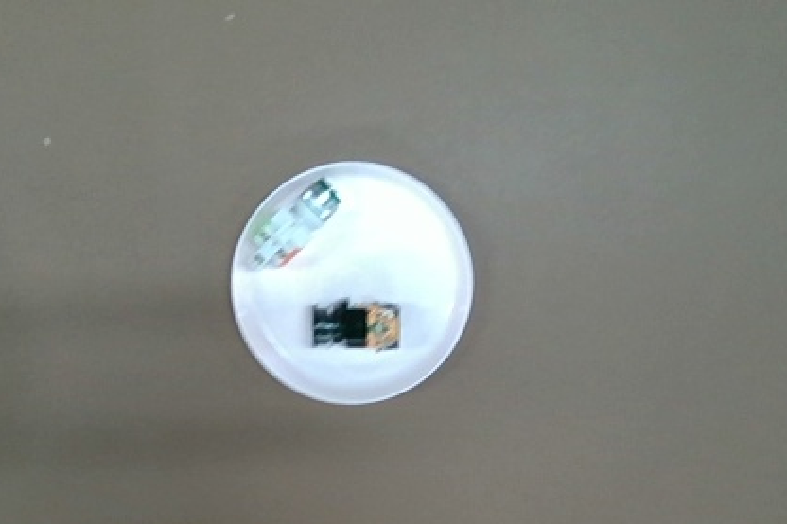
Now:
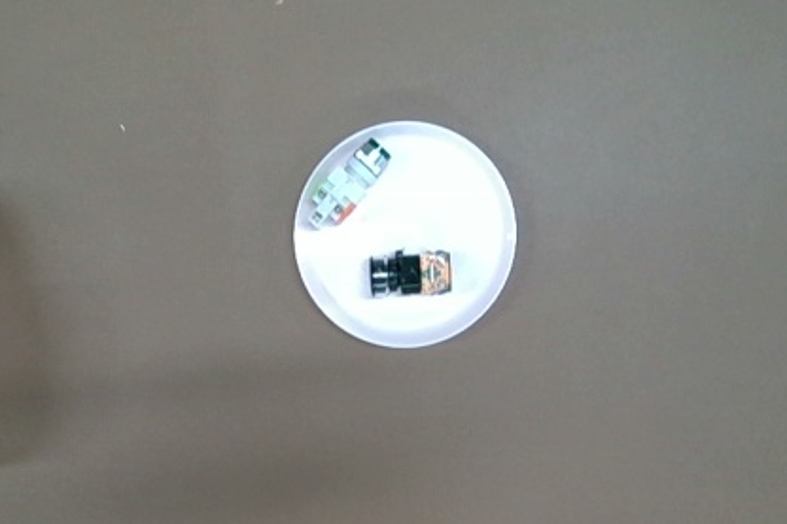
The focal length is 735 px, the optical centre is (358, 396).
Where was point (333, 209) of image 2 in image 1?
[276, 253]
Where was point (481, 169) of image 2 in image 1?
[438, 219]
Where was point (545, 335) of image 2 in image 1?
[495, 398]
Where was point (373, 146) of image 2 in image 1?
[323, 188]
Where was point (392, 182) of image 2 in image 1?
[341, 227]
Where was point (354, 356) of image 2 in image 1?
[291, 407]
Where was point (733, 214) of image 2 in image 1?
[698, 286]
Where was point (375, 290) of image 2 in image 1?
[317, 341]
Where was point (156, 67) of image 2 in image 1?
[87, 77]
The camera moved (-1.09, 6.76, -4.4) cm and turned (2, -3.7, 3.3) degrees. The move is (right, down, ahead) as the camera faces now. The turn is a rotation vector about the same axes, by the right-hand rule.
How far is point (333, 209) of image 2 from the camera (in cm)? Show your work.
Same point in image 1: (276, 253)
Lens distortion: small
Without the rotation = (276, 253) rotated by (-2, 3.7, -3.3) degrees = (317, 284)
Disparity in y = 284 - 209 = 75 px
Pixels from centre = 284 - 396 = -112 px
Depth = (focal length * move down - pixels from centre * move ahead) / disparity = (735 * 6.76 - (-112) * (-4.4)) / 75 = (4968.6 - 492.8) / 75 = 4475.8 / 75 = 59.7 cm
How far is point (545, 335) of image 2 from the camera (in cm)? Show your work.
Same point in image 1: (495, 398)
Lens distortion: small
Without the rotation = (495, 398) rotated by (-2, 3.7, -3.3) degrees = (545, 414)
Disparity in y = 414 - 335 = 79 px
Pixels from centre = 414 - 396 = 18 px
Depth = (focal length * move down - pixels from centre * move ahead) / disparity = (735 * 6.76 - 18 * (-4.4)) / 79 = (4968.6 - (-79.2)) / 79 = 5047.8 / 79 = 63.9 cm
